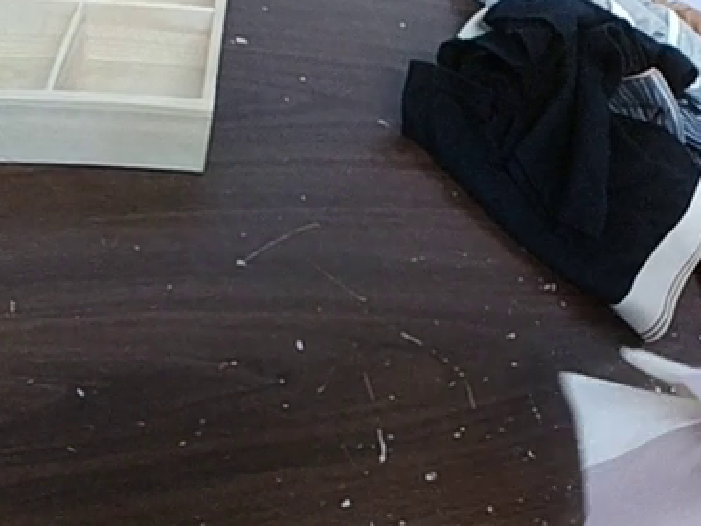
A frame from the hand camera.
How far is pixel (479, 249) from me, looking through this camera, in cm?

Somewhere near 38.5 centimetres.

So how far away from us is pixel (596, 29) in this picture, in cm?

Maybe 40.2 centimetres.

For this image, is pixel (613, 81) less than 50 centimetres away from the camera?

yes

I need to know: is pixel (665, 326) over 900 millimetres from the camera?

no

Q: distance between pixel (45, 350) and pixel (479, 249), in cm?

Roughly 25.0 centimetres in a straight line.

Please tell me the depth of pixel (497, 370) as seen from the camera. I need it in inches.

The camera is 13.3 inches from pixel (497, 370).

